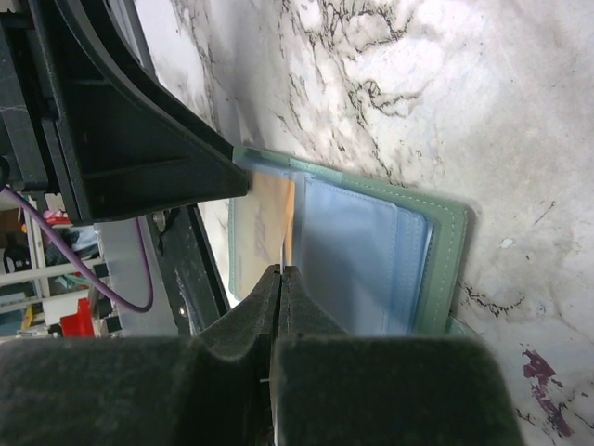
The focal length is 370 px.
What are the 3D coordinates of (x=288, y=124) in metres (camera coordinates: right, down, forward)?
(-0.006, -0.054, 0.194)

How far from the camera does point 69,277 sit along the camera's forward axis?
1.96 m

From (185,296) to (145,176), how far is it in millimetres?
219

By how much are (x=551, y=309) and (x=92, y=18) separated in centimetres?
23.8

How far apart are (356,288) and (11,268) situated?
235.4 centimetres

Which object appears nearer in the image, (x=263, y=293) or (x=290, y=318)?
(x=290, y=318)

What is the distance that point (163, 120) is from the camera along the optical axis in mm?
170

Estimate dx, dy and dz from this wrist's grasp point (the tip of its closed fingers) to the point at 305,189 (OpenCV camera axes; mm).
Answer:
(9, -37, 25)

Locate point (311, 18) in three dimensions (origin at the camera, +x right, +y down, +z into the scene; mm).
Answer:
(5, -97, 169)

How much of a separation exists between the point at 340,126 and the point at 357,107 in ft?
0.04

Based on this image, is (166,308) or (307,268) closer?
(307,268)

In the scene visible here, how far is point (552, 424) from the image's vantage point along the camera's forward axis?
0.360 ft

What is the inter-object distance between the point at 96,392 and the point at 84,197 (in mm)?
158

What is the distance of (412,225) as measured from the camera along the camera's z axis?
12.9 centimetres

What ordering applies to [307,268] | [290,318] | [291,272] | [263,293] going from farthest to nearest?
[307,268], [291,272], [263,293], [290,318]

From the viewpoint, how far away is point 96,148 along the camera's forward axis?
0.17 metres

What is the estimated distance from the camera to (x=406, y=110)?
0.14 m

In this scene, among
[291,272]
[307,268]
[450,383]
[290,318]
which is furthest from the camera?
[307,268]

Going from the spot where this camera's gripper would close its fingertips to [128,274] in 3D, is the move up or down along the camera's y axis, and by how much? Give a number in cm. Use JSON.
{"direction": "down", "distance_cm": 6.1}

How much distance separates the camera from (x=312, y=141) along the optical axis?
0.18 meters

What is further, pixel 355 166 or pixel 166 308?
pixel 166 308

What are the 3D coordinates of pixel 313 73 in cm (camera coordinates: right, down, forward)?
(0.6, -7.2, 17.3)

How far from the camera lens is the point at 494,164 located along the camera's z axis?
4.43 inches

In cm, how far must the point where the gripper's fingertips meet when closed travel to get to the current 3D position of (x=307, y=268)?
3.3

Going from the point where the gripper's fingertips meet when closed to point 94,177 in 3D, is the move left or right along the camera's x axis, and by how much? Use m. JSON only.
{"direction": "left", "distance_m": 0.089}

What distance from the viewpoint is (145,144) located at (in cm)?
17.3

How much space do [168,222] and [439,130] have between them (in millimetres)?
311
